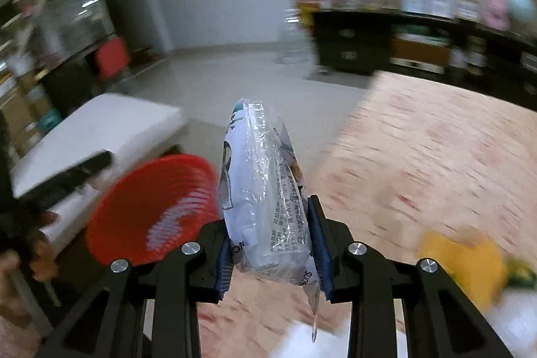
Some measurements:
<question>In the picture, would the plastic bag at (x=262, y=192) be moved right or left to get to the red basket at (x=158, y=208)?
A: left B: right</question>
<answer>A: left</answer>
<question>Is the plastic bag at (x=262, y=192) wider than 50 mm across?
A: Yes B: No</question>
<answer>B: No</answer>
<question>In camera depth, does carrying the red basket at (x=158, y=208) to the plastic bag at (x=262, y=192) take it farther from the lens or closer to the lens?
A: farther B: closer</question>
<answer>B: closer</answer>
